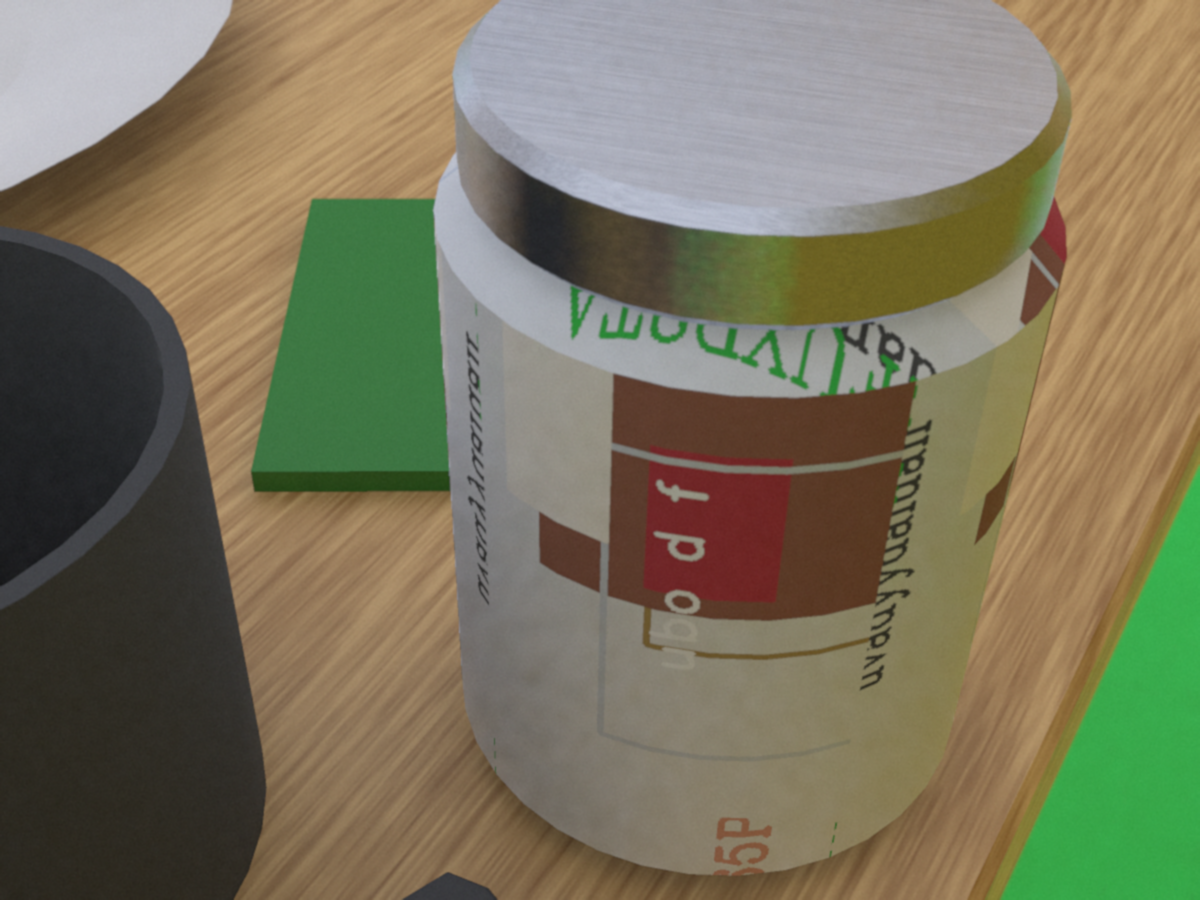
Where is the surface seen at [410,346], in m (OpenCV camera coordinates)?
(-0.038, -0.021, 0.317)

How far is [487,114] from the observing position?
0.564 feet

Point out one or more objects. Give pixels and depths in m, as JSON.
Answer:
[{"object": "jar", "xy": [737, 401], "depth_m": 0.167}]

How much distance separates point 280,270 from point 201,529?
16.1 centimetres

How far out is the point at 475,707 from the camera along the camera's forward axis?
0.23 metres

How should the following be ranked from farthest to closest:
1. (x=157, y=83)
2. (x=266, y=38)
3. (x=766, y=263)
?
1. (x=266, y=38)
2. (x=157, y=83)
3. (x=766, y=263)

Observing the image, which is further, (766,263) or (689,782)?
(689,782)

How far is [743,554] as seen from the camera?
181mm

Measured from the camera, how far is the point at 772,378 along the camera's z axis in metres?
0.17

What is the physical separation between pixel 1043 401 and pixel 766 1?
0.478 ft

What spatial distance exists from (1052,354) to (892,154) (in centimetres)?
17.3

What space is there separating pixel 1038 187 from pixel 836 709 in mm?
71

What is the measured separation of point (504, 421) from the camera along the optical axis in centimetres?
18.6

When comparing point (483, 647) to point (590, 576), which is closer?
point (590, 576)

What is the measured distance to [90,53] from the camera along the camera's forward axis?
0.40m

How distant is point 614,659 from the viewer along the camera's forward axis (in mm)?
198

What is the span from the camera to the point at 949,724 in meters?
0.23

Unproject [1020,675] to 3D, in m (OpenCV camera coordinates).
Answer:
(0.069, 0.037, 0.259)
